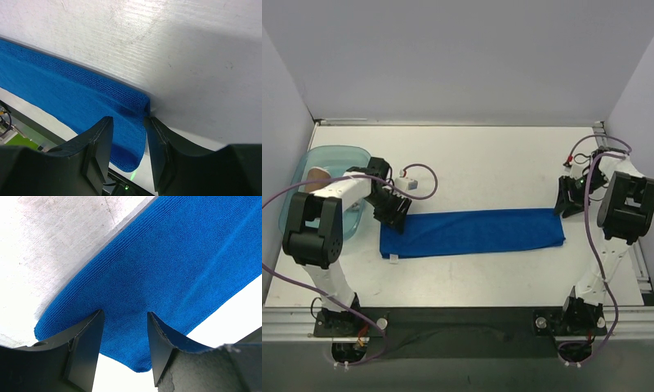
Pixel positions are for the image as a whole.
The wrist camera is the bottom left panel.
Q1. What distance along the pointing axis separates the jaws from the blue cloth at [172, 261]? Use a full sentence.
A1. Ignoring sideways offset, the blue cloth at [172, 261] is ahead of the fingertips along the tool axis by 3.2 centimeters.

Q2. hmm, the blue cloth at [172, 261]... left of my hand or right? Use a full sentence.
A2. Aligning the TCP with the blue cloth at [172, 261] requires a shift to the right.

